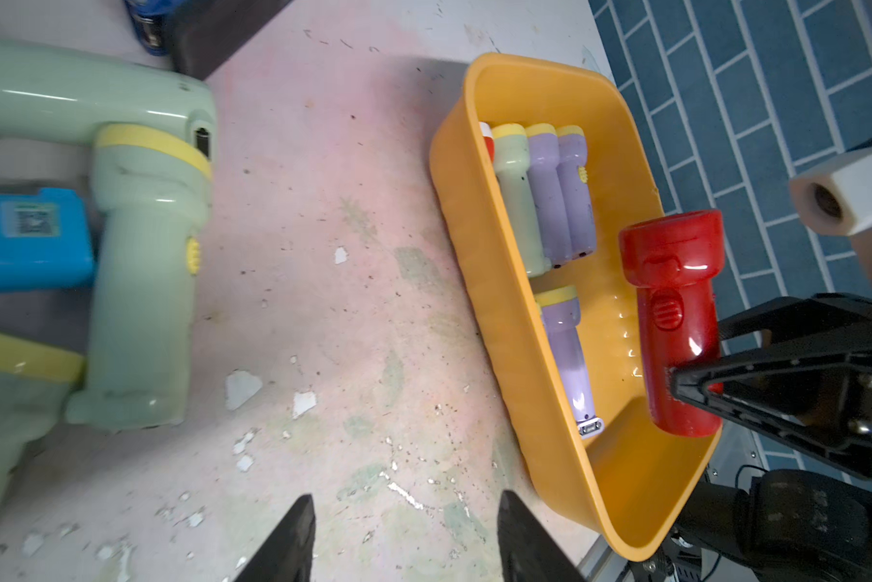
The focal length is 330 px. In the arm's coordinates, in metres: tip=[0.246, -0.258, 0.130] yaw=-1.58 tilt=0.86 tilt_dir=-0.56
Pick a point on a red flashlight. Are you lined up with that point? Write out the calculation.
Red flashlight: pixel (674, 247)
Going straight down, the gripper lands at: (302, 443)
Offset right in the image ≈ 0.162 m
Offset up in the image ≈ 0.101 m
Image right, in the arm's axes = (cos(yaw), sin(yaw)) = (cos(-1.58), sin(-1.58)) = (-0.009, -1.000)
Image up, in the arm's axes = (-sin(yaw), cos(yaw)) = (1.000, -0.009)
Move = offset right × image right + offset up × image up = 0.162 × (-0.009, -1.000) + 0.101 × (1.000, -0.009) = (0.100, -0.163) m
Target = tip + move = (0.246, -0.258) + (0.100, -0.163) = (0.346, -0.421) m
Distance to move = √(0.100² + (-0.163)²) = 0.191 m
Lined up (within 0.02 m)? 0.191 ≥ 0.02, so no
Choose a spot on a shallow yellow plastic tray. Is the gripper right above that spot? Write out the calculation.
Shallow yellow plastic tray: pixel (618, 481)
Going straight down, the gripper lands at: (302, 443)
Offset right in the image ≈ 0.273 m
Offset up in the image ≈ -0.045 m
Image right, in the arm's axes = (cos(yaw), sin(yaw)) = (cos(-1.58), sin(-1.58)) = (-0.009, -1.000)
Image up, in the arm's axes = (-sin(yaw), cos(yaw)) = (1.000, -0.009)
Move = offset right × image right + offset up × image up = 0.273 × (-0.009, -1.000) + (-0.045) × (1.000, -0.009) = (-0.047, -0.273) m
Target = tip + move = (0.246, -0.258) + (-0.047, -0.273) = (0.199, -0.531) m
Distance to move = √((-0.047)² + (-0.273)²) = 0.277 m
Lined up (within 0.02 m)? 0.277 ≥ 0.02, so no
